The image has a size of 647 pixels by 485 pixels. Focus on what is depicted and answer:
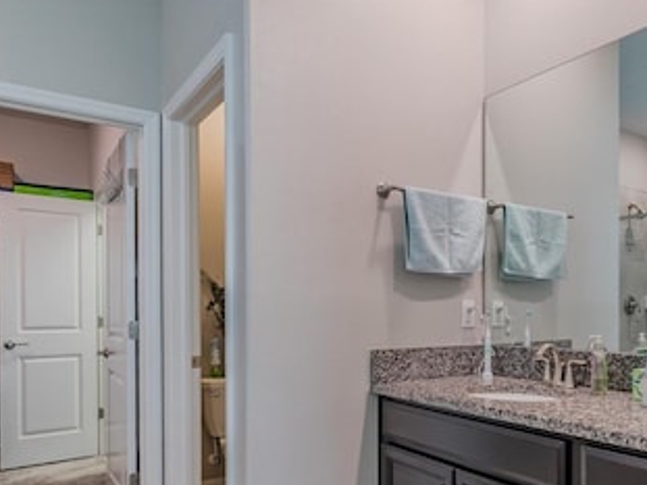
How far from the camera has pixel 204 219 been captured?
157 inches

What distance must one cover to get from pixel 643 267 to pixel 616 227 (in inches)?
7.1

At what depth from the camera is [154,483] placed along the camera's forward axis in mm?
2820

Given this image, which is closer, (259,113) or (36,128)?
(259,113)

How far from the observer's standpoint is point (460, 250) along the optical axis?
2.23 m

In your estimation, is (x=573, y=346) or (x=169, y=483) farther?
(x=169, y=483)

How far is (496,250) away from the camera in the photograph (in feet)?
7.79

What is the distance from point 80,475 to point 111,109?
2.70 metres

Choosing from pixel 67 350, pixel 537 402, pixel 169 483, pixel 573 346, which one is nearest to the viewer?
pixel 537 402

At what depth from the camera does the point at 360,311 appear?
6.90ft

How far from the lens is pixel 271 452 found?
1.91 meters

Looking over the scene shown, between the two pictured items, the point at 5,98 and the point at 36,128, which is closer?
the point at 5,98

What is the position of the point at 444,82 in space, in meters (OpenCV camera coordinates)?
(0.50, -0.64, 2.40)

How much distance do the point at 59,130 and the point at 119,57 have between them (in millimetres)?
2538

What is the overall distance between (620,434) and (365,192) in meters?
1.28

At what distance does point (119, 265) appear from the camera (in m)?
3.25

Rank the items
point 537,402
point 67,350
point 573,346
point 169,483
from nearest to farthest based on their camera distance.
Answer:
point 537,402, point 573,346, point 169,483, point 67,350

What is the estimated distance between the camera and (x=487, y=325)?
226 cm

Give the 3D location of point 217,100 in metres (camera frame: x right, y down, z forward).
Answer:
(-0.39, -0.56, 2.63)

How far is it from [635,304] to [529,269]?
492 mm

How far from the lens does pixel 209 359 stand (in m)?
3.88

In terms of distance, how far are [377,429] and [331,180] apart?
35.5 inches

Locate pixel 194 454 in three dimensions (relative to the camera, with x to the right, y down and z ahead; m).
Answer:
(-0.57, 0.98, 2.80)
